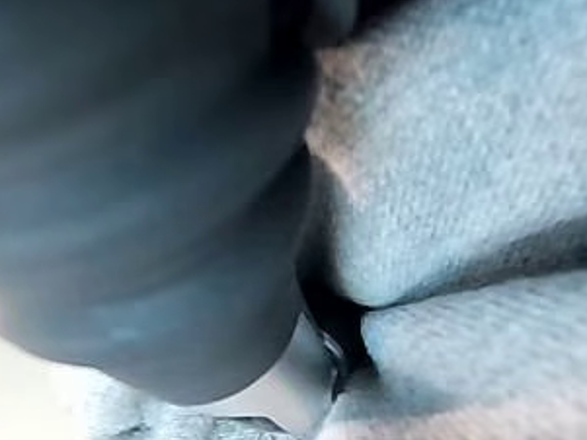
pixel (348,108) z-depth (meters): 0.08
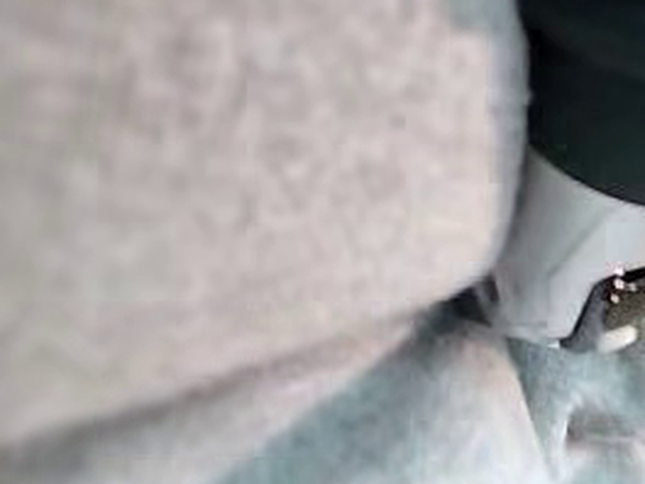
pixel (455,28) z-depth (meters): 0.06
